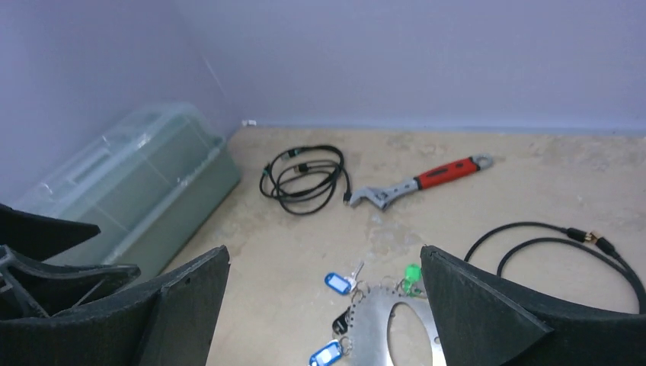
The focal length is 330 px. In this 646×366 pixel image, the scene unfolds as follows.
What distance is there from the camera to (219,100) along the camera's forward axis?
0.951 meters

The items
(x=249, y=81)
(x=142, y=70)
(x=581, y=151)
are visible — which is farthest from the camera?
(x=249, y=81)

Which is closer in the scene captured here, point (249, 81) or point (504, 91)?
point (504, 91)

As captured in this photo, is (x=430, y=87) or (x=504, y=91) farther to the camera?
(x=430, y=87)

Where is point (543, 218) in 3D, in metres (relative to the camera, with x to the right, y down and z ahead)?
(0.306, 0.044, 0.468)

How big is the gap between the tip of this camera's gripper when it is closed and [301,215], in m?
0.488

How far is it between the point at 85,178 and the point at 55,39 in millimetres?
292

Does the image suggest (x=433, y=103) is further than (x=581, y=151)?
Yes

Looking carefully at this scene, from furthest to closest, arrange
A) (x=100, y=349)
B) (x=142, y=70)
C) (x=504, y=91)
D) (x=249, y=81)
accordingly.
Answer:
(x=249, y=81)
(x=142, y=70)
(x=504, y=91)
(x=100, y=349)

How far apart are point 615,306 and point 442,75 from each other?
0.445 m

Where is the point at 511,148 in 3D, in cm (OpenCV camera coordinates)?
(32.3, -6.9, 58.2)

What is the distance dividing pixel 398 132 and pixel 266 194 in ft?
1.027

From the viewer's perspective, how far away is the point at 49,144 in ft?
2.073

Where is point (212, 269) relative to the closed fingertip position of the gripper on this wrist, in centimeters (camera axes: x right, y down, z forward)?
(-4.2, 0.5, -2.2)

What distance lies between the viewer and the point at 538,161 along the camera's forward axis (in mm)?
542

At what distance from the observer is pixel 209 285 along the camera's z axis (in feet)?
0.400

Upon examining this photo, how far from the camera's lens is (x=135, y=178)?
0.574m

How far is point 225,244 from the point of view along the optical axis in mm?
646

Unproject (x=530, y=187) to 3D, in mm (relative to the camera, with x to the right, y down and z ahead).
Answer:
(314, 1, 511)

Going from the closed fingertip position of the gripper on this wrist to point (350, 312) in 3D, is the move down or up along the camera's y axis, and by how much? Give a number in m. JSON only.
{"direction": "down", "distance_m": 0.146}

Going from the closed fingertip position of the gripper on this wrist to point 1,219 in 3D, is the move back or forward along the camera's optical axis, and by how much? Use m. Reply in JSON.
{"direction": "forward", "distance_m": 0.157}

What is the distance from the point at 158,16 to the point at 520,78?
0.795m

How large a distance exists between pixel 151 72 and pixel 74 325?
863 mm

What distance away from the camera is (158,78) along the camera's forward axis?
0.795 m

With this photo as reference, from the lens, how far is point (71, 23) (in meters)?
0.638

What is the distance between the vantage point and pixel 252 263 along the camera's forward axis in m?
0.589

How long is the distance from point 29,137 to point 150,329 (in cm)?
74.1
